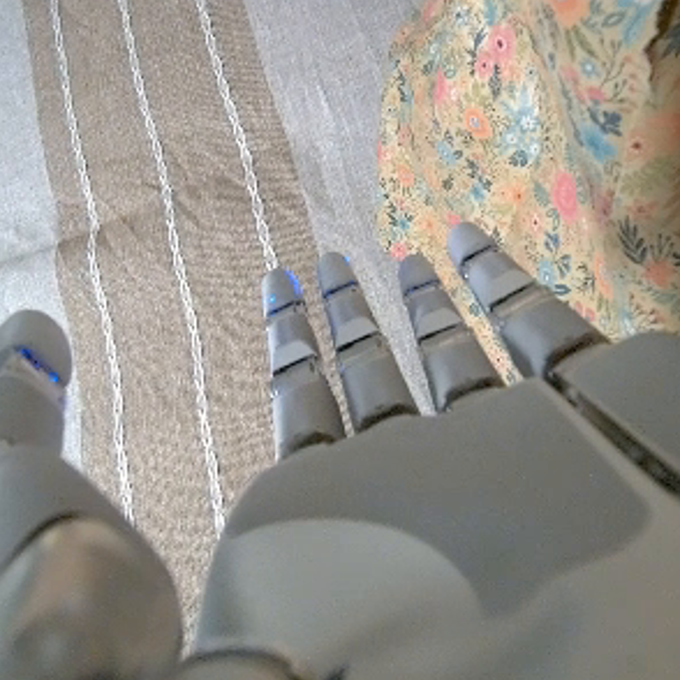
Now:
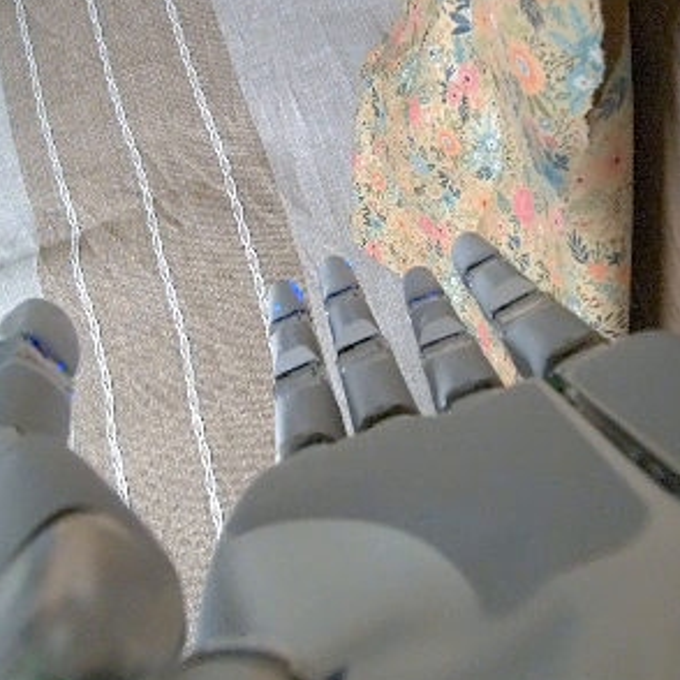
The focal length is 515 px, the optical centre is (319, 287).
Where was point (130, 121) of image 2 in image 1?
[154, 112]
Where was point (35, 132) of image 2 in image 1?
[61, 124]
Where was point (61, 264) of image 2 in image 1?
[77, 258]
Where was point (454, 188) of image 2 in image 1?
[484, 179]
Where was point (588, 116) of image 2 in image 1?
[651, 50]
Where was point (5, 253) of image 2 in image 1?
[26, 245]
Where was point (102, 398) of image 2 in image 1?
[111, 400]
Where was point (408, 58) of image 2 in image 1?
[436, 32]
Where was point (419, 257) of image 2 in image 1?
[442, 258]
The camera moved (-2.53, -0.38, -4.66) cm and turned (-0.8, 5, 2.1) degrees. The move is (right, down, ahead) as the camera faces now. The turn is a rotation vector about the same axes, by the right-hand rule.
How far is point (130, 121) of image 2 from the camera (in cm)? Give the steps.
Match in image 1: (154, 112)
Lens distortion: small, but non-square pixels can throw off triangulation
Depth ≈ 67.6 cm
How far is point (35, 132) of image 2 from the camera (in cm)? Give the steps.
Match in image 1: (61, 124)
Lens distortion: small, but non-square pixels can throw off triangulation
Depth ≈ 70.6 cm
